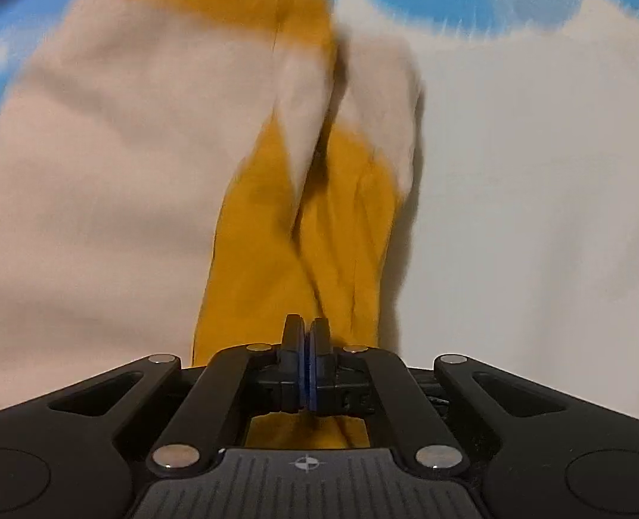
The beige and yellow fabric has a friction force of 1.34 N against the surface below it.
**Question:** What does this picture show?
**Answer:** It shows a black gripper with its fingertips over a beige and mustard-yellow piece of cloth on a white and blue surface.

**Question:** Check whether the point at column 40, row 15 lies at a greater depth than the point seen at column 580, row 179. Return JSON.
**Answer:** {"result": true}

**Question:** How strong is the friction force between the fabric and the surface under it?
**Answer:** 1.34 N

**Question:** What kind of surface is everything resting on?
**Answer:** It's a mostly white surface with some blue patterning near the top of the view.

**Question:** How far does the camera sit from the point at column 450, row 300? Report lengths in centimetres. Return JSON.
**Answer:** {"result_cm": 24.0}

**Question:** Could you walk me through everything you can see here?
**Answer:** A piece of fabric in pale beige and mustard yellow lies folded and creased on a white surface with blue patches along the top. At the bottom, a black two-fingered gripper reaches in, its fingertips close together over the yellow part of the cloth.

